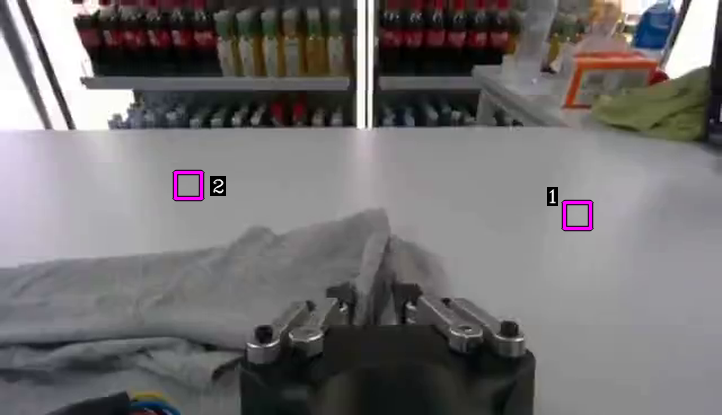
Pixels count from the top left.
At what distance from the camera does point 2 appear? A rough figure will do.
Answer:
41 cm
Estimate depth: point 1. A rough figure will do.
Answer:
37 cm
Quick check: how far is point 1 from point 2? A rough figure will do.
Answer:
41 cm
